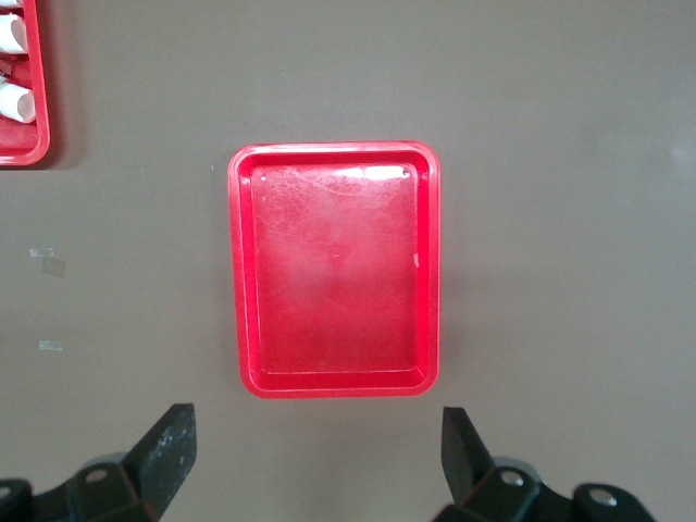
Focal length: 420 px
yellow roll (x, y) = No yellow roll visible.
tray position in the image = x=334, y=270
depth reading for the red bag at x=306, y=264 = No red bag in this image.
